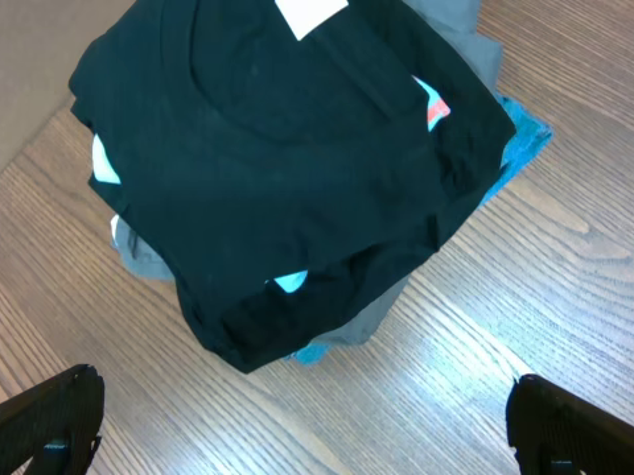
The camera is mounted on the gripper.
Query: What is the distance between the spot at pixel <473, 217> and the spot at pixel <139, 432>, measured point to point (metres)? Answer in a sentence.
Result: distance from the spot at pixel <473, 217> to the spot at pixel <139, 432> is roughly 0.354 metres
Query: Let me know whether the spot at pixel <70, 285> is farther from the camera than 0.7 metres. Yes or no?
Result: No.
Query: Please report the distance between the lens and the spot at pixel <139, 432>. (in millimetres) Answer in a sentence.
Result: The spot at pixel <139, 432> lies at roughly 383 millimetres from the camera.
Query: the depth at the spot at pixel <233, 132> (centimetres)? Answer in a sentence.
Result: Looking through the camera, the spot at pixel <233, 132> is about 24.6 centimetres away.
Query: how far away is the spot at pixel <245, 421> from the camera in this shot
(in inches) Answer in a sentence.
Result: The spot at pixel <245, 421> lies at roughly 14.6 inches from the camera.
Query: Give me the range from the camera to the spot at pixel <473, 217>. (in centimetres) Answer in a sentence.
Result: From where the picture was taken, the spot at pixel <473, 217> is about 37.3 centimetres away.
